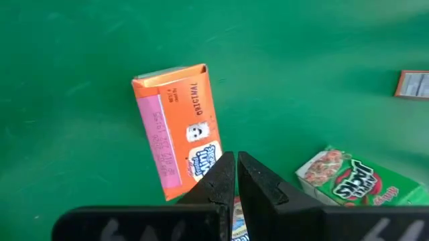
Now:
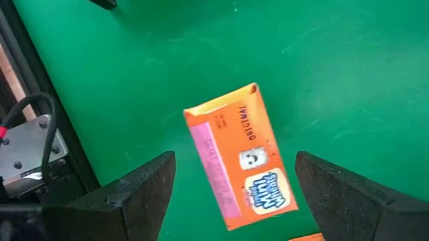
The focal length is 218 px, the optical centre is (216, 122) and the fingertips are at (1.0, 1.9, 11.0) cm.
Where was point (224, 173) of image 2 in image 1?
[170, 145]
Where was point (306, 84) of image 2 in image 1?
[221, 74]
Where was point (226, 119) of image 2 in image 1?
[178, 94]
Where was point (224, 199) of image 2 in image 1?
[166, 171]
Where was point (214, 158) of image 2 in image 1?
[162, 131]
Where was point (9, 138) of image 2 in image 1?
out of view
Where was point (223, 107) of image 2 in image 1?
[176, 82]
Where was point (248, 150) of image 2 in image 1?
[195, 124]
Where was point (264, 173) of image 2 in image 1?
[206, 145]
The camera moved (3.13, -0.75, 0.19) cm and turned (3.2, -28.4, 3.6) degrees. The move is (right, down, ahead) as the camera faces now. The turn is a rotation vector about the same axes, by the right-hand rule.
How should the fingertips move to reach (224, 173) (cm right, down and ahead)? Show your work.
In image 1: (170, 145)
Lens distortion: small
Corrected for the turn = (170, 145) rotated by (-3.2, 28.4, -3.6) degrees = (283, 158)
Disparity in x = 283 - 224 = 59 px
Pixels from centre = 283 - 216 = 67 px
Depth = (focal length * move right - pixels from centre * move ahead) / disparity = (218 * 3.13 - 67 * 0.19) / 59 = (682.34 - 12.73) / 59 = 669.61 / 59 = 11.3 cm
Right of the camera = (x - centre x) * depth / focal length = (224 - 216) * 11.3 / 218 = 0.4 cm
Down from the camera = (y - centre y) * depth / focal length = (173 - 122) * 11.3 / 218 = 2.6 cm
From the fingertips = (right, down, depth) - fingertips = (0.4, 2.6, 11.3) - (1.0, 1.9, 11.0) = (-0.6, 0.7, 0.3) cm
Would the fingertips close on that exact spot? yes
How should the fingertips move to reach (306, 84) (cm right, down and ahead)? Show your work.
In image 1: (221, 74)
Lens distortion: small
Corrected for the turn = (221, 74) rotated by (-3.2, 28.4, -3.6) degrees = (336, 77)
Disparity in x = 336 - 306 = 30 px
Pixels from centre = 336 - 216 = 120 px
Depth = (focal length * move right - pixels from centre * move ahead) / disparity = (218 * 3.13 - 120 * 0.19) / 30 = (682.34 - 22.8) / 30 = 659.54 / 30 = 22.0 cm
Right of the camera = (x - centre x) * depth / focal length = (306 - 216) * 22.0 / 218 = 9.1 cm
Down from the camera = (y - centre y) * depth / focal length = (84 - 122) * 22.0 / 218 = -3.8 cm
From the fingertips = (right, down, depth) - fingertips = (9.1, -3.8, 22.0) - (1.0, 1.9, 11.0) = (8.1, -5.7, 11.0) cm
Would the fingertips close on that exact spot? no
